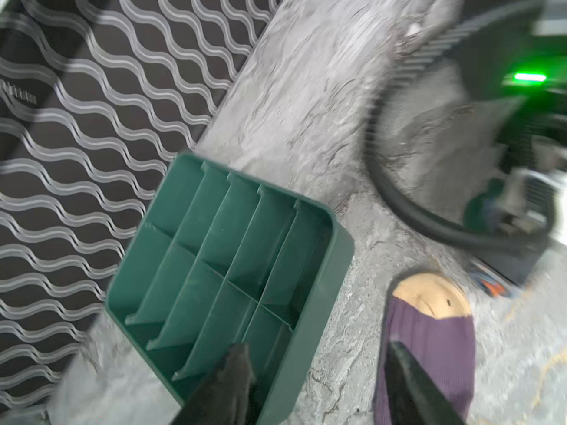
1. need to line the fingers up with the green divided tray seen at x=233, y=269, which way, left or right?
left
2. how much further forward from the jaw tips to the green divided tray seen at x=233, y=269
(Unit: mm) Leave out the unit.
224
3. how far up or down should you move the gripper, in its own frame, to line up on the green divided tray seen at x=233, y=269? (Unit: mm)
down by 150
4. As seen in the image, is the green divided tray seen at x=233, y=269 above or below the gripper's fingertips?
above
